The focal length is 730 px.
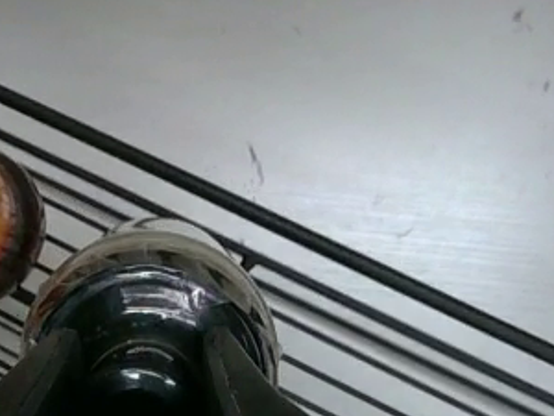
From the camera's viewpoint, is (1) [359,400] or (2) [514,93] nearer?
(1) [359,400]

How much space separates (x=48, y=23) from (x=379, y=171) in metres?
0.229

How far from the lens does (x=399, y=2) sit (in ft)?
1.535

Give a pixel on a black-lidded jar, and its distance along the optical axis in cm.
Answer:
(150,392), 13.1 cm

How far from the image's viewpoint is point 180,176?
201mm

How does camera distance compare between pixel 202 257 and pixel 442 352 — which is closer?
pixel 202 257

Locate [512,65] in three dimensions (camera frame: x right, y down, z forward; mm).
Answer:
(137, -84, 462)

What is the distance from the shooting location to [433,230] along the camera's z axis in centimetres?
44.4

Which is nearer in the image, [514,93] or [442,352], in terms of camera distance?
[442,352]

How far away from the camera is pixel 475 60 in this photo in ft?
1.516

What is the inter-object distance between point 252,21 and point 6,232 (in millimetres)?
261

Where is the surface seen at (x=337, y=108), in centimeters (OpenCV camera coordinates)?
(3.5, -6.0, 45.6)

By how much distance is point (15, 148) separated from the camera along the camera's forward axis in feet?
1.457

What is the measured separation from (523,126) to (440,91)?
5.2cm

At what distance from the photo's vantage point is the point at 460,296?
0.438 m

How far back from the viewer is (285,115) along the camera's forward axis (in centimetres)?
45.4

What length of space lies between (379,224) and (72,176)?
18.8 centimetres

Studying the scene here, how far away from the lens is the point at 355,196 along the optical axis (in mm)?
447
